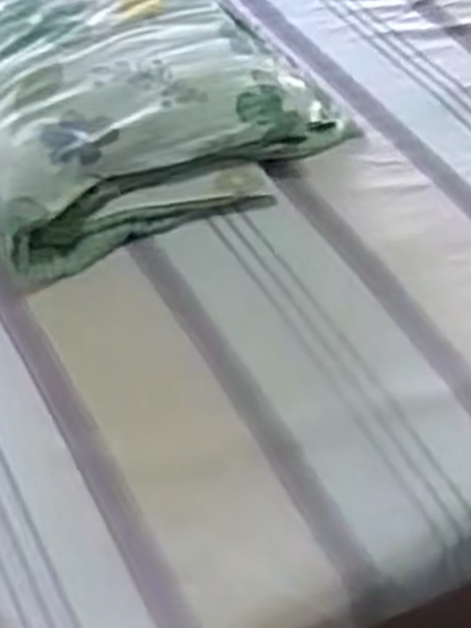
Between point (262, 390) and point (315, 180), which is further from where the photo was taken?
point (315, 180)

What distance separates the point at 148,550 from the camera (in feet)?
3.868

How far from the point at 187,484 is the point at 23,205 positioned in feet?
1.333

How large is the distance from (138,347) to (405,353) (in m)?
0.339

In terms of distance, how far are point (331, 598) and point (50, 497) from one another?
342mm

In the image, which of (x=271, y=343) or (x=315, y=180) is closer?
(x=271, y=343)

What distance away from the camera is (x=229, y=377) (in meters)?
1.337

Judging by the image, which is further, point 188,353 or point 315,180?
point 315,180

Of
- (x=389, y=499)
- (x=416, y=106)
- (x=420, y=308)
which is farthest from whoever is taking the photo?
(x=416, y=106)

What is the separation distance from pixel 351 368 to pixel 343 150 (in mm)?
375

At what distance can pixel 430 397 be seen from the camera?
130.6 centimetres

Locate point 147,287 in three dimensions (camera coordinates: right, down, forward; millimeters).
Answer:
(-118, -35, 1389)

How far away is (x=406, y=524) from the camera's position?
4.092 feet

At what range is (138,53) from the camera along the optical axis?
1.428m

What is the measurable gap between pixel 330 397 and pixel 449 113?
0.551 m

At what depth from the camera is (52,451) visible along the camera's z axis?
1.282 m

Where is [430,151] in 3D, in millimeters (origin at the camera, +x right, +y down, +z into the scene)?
(292, -243, 1548)

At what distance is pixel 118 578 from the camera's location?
1.214 meters

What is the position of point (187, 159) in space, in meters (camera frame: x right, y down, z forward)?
(-0.066, -0.212, 1.410)

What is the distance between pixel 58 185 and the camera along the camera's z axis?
1.319 metres

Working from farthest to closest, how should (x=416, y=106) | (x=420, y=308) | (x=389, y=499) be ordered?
(x=416, y=106)
(x=420, y=308)
(x=389, y=499)

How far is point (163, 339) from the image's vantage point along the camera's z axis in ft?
4.449

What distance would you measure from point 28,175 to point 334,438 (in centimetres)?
51.1
